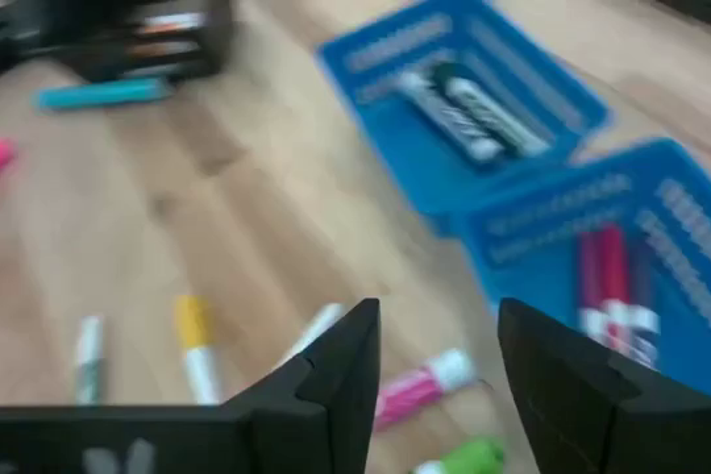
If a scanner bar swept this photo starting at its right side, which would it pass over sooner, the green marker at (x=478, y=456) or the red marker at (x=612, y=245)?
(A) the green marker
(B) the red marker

(B) the red marker

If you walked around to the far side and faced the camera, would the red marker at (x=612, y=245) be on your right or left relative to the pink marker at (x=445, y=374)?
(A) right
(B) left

(B) left

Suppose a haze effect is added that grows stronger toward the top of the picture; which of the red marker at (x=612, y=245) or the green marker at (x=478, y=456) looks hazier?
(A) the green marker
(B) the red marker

(B) the red marker

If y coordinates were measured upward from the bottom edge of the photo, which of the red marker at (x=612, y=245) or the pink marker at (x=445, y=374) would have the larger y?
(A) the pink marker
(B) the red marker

(B) the red marker

